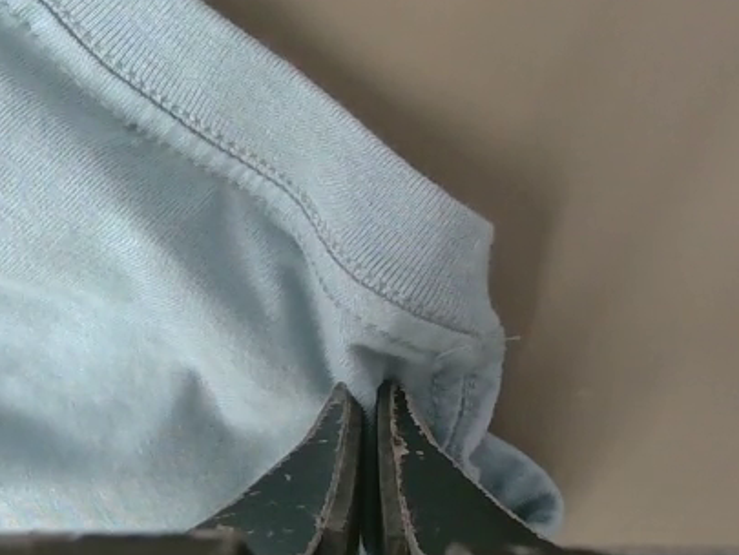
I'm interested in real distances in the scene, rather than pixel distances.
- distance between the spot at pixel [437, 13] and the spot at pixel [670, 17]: 0.042 m.
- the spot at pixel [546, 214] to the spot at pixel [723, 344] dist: 0.043 m.
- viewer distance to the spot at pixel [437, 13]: 0.135 m.
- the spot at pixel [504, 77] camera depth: 0.135 m.
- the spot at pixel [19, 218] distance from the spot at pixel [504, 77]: 0.092 m.
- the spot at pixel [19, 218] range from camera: 0.128 m.
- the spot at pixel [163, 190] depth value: 0.130 m.
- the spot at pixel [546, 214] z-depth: 0.138 m.
